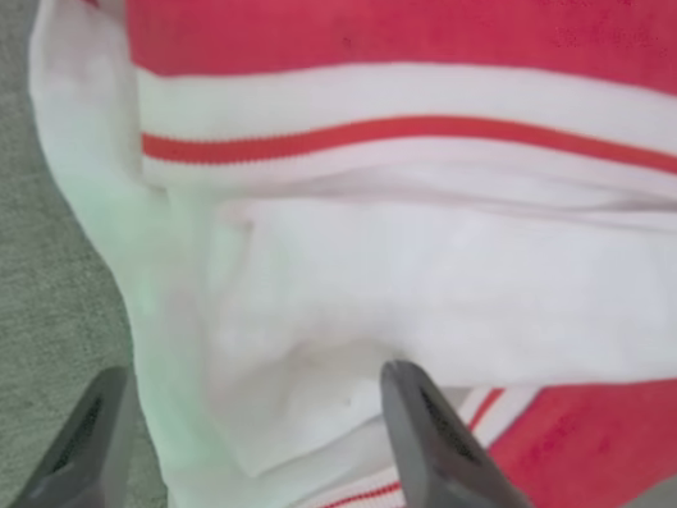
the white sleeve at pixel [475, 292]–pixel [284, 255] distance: 3.9 centimeters.
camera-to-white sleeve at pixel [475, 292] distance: 12.4 centimeters.
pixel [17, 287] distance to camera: 10.8 centimeters.
